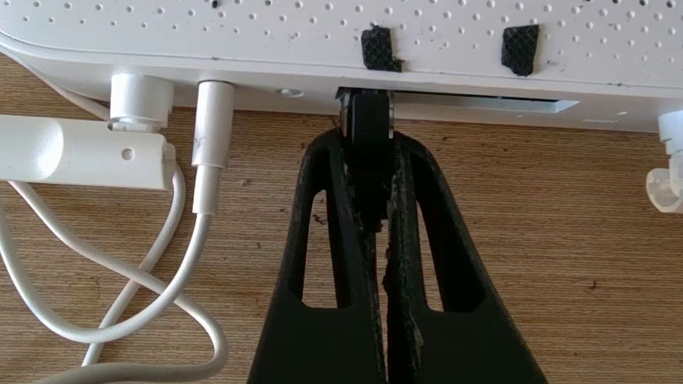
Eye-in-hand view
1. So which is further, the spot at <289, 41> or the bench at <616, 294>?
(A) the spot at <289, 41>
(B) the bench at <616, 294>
(B) the bench at <616, 294>
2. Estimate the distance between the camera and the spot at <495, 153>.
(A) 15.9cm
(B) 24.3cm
(A) 15.9cm
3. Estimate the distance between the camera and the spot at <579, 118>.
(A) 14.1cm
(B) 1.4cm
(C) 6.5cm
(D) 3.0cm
(A) 14.1cm
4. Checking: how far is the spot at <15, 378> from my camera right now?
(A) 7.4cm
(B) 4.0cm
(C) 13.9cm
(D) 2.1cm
(C) 13.9cm
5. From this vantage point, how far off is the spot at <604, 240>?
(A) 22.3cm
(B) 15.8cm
(B) 15.8cm
